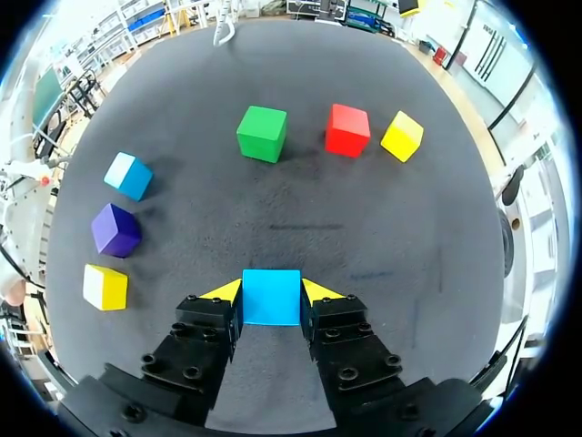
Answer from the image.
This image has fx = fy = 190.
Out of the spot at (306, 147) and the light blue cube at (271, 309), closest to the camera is the light blue cube at (271, 309).
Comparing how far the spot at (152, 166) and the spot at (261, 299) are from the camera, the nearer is the spot at (261, 299).
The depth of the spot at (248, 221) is 13 centimeters.
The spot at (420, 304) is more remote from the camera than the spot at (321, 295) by 3 centimeters.
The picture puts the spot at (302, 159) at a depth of 15 centimeters.
